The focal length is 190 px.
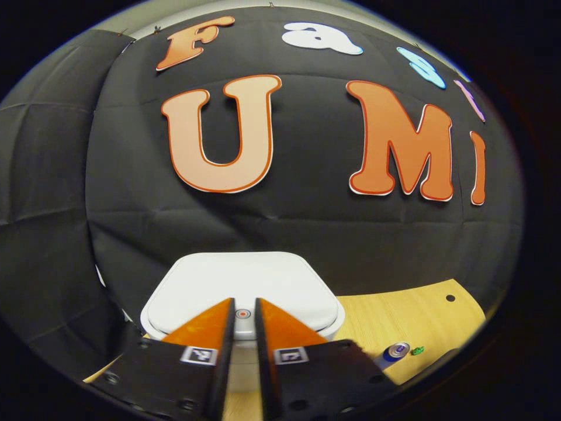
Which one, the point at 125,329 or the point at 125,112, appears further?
the point at 125,329

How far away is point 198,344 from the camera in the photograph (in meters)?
0.074

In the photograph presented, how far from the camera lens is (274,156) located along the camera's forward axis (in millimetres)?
407

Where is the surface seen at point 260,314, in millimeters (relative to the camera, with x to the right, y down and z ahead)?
(-12, 97, 132)

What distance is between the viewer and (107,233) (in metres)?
0.410

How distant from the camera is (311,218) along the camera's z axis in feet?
1.441

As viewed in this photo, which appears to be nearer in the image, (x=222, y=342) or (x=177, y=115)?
(x=222, y=342)

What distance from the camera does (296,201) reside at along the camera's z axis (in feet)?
1.418

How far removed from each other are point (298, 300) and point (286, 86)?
0.477 metres

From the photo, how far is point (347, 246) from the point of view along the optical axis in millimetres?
453

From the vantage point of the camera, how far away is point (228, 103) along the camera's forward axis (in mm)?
380

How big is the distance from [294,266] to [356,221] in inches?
8.82

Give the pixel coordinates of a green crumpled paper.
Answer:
[417, 351]

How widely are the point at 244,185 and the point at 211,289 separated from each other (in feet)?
0.952

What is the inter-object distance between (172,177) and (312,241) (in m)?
0.409

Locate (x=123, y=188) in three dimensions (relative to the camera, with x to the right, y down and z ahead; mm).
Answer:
(-449, -77, 399)

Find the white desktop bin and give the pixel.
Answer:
(244,280)

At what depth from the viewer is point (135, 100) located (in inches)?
13.40

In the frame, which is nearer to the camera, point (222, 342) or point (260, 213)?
point (222, 342)
